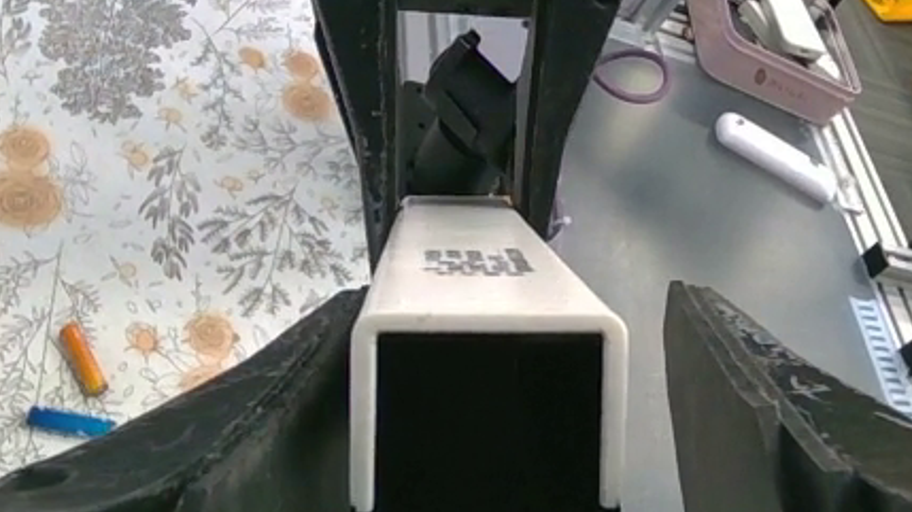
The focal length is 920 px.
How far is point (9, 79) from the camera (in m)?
0.603
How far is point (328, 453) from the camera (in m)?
0.103
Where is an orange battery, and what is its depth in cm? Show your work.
Pixel: (73, 340)
Edge pixels: (66, 326), (97, 393)
Size in pixels = √((97 − 66)² + (393 − 326)²) = 74 px
Physical size ≈ 4.3 cm
Distance from the camera = focal length × physical size / size in pixels = 920 × 4.3 / 74 = 53.5 cm
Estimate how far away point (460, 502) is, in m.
0.095
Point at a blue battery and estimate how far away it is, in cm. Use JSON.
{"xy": [47, 419], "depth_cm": 47.9}
